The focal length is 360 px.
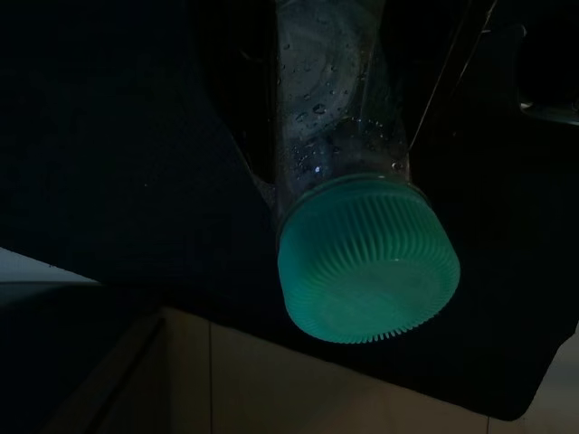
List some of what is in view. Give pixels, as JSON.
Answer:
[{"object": "cap", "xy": [365, 267]}]

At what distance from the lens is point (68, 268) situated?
67.1 centimetres

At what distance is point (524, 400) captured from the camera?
86.1 cm

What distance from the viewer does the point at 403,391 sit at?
814 mm

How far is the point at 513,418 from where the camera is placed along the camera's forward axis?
861 mm

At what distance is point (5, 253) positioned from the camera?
65.2cm

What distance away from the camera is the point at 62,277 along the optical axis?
0.674 meters

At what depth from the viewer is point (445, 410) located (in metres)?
0.831
